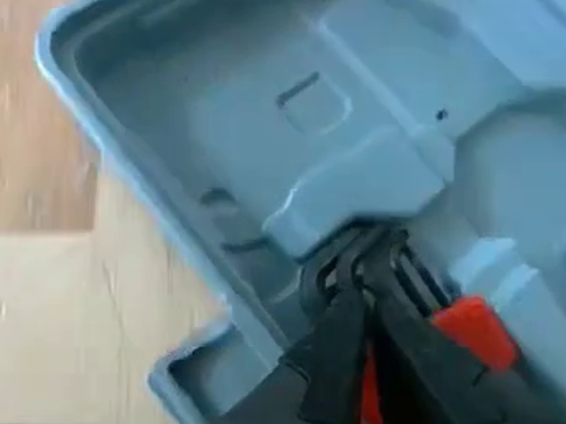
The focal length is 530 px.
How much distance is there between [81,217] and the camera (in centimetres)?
13.4

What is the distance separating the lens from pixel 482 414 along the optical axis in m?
0.058

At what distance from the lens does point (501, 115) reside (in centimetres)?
14.5

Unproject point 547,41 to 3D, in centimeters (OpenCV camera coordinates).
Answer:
(7.4, -4.8, 14.5)

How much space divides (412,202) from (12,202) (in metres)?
0.099

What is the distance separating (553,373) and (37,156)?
138mm

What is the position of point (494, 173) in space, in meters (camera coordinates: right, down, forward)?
(0.058, -0.010, 0.142)

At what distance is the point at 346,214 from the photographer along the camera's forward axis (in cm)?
13.0

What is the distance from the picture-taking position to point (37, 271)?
0.130 meters

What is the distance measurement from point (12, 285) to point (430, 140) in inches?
4.33

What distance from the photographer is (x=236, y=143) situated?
0.139 metres

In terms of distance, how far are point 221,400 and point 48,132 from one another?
8.0 centimetres

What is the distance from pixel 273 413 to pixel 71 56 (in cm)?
10.8

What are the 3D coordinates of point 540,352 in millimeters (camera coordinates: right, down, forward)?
(62, 34, 123)

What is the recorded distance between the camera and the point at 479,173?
0.463ft

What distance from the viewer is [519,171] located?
14.3 centimetres

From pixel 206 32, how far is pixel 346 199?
0.196 ft

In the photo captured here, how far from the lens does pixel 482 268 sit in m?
0.131
